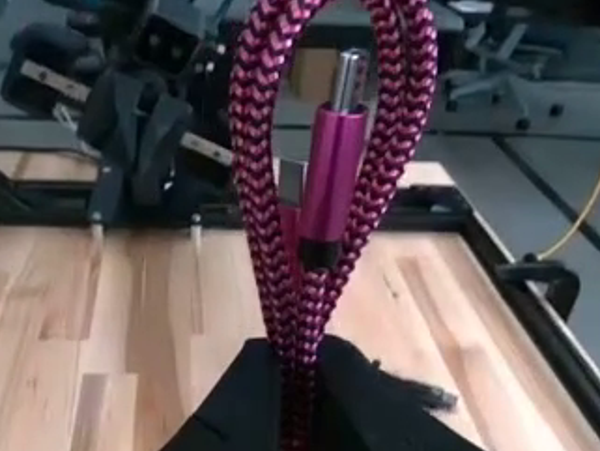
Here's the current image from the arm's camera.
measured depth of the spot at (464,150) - 306.5 cm
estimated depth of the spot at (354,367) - 8.9 cm
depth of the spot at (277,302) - 9.6 cm
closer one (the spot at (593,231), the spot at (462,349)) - The spot at (462,349)
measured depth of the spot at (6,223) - 62.8 cm
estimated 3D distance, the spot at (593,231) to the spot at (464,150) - 73.9 cm
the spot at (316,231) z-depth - 9.2 cm
